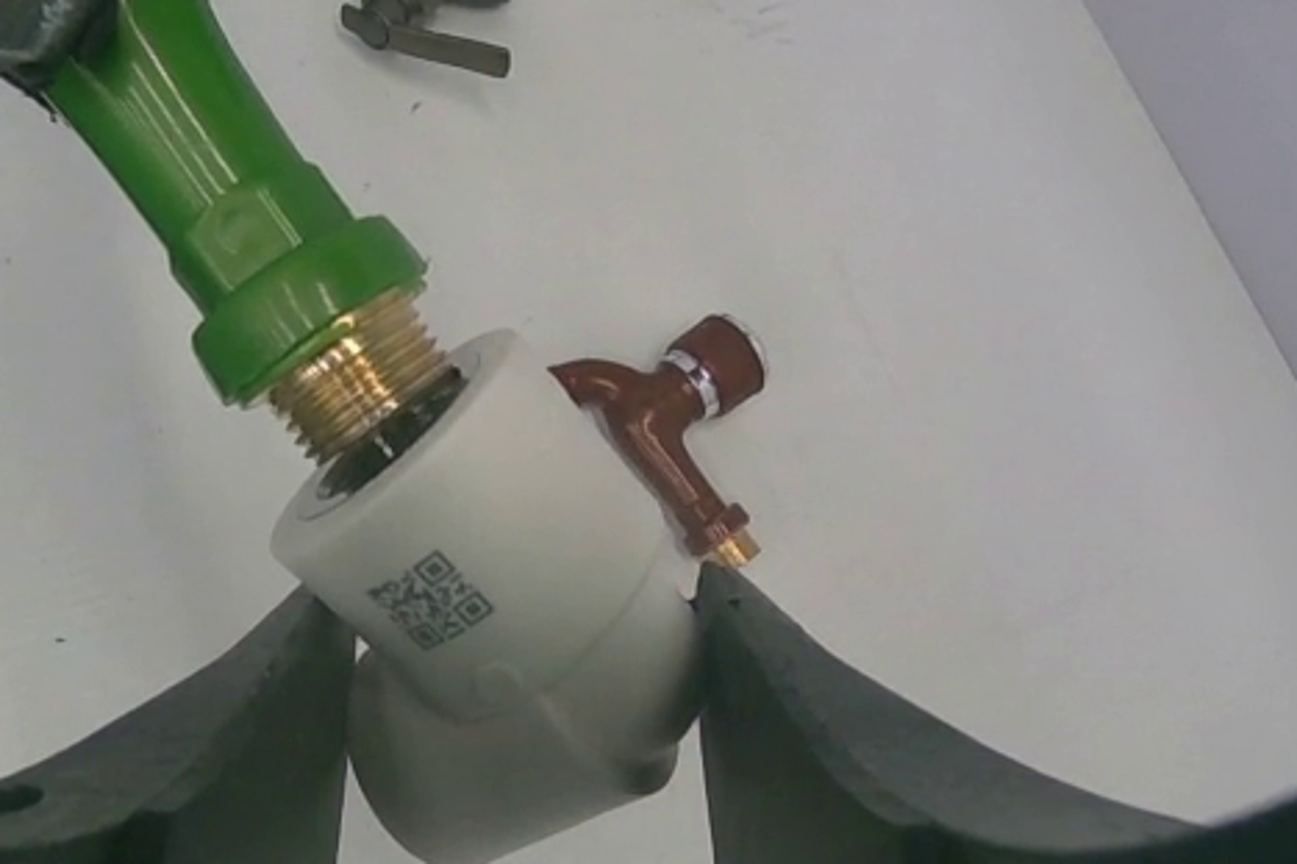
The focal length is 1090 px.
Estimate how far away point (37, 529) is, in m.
0.364
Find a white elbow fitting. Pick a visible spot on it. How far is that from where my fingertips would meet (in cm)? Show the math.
Where the fingertips would meet: at (529, 597), depth ≈ 14.9 cm
White elbow fitting: at (501, 565), depth ≈ 11.3 cm
Forward = object depth - fingertip depth = 11.3 - 14.9 = -3.6 cm
Right of the fingertips ≈ -0.3 cm
Down from the fingertips ≈ -0.8 cm
Straight-line distance = √(forward² + right² + down²) = √((-3.6)² + (-0.3)² + (-0.8)²) = 3.7 cm
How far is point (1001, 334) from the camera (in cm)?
52.3
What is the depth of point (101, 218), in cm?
40.7
